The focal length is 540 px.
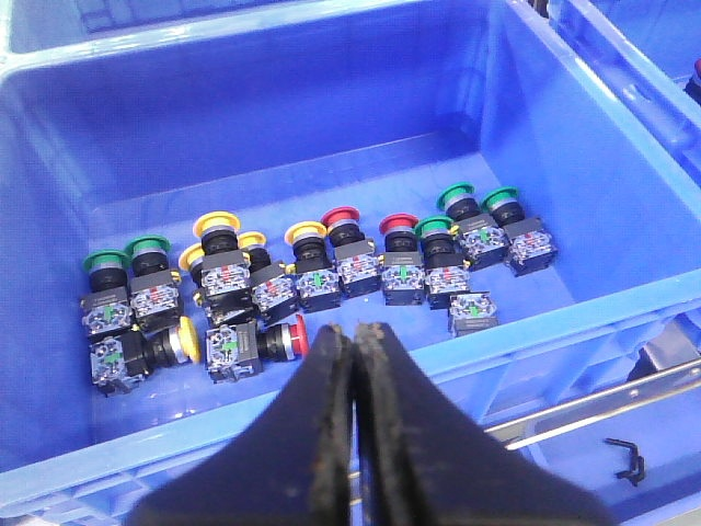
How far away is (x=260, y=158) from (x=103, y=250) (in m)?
0.169

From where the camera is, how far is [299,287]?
44.4 cm

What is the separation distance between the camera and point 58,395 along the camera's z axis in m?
0.357

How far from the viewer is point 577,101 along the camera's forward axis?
39.5 cm

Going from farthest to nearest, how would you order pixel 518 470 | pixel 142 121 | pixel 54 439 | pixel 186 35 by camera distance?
pixel 142 121 → pixel 186 35 → pixel 54 439 → pixel 518 470

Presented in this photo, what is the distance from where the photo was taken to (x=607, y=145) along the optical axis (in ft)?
1.235

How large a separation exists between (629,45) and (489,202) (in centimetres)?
16.3

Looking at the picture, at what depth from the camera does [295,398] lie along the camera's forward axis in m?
0.082

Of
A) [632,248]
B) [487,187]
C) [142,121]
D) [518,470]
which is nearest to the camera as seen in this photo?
[518,470]

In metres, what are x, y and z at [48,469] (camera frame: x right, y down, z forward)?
(-0.131, 0.099, 0.235)

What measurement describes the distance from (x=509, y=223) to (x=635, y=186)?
0.430 feet

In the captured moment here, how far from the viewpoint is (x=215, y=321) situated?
16.58 inches

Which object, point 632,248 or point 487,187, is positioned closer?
point 632,248

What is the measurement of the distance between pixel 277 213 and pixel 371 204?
0.092 metres

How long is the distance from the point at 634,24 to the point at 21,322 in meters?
0.559

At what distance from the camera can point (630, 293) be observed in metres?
0.286

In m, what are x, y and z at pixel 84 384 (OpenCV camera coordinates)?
(-0.197, 0.106, 0.402)

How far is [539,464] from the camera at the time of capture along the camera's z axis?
1.258 ft

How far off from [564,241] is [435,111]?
0.637 feet

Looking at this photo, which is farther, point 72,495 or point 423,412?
point 72,495

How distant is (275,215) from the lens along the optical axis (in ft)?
1.707

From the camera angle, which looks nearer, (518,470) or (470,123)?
(518,470)

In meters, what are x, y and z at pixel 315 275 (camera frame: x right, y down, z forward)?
(-0.029, 0.029, 0.448)
